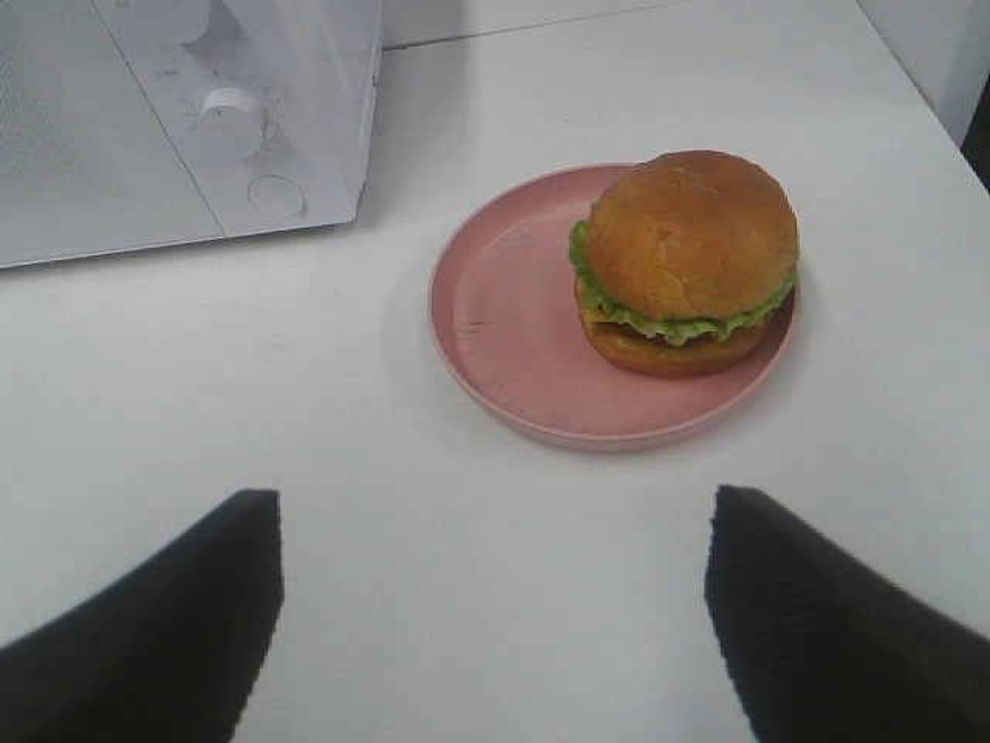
<question>Is nudging the burger @ <689, 256> to the left in the camera frame the way to close the gap between it and the gripper?</question>
<answer>Yes.</answer>
<question>After spinning the image a full circle, would the burger @ <689, 256> lie left or right of centre?</question>
<answer>Right.</answer>
